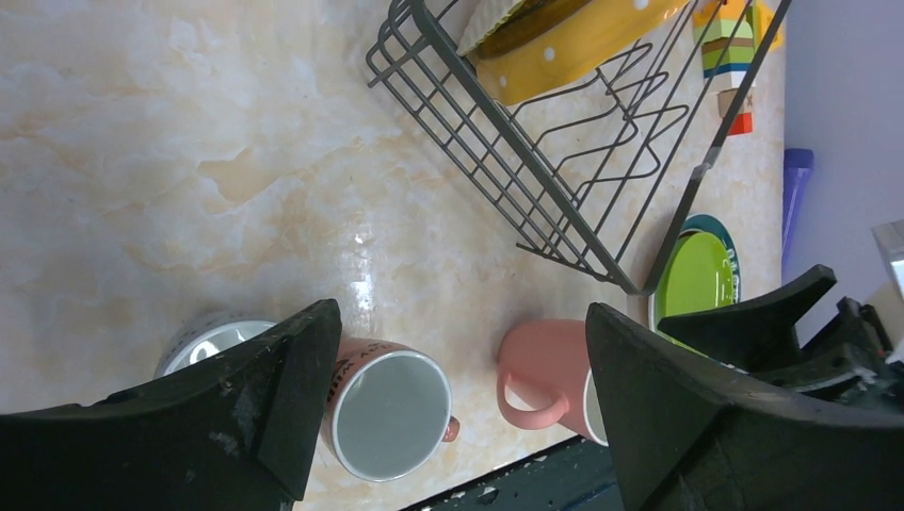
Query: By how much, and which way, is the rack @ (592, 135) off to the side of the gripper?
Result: Right by 12.8 centimetres.
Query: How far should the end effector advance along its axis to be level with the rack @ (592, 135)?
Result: 29.7 centimetres.
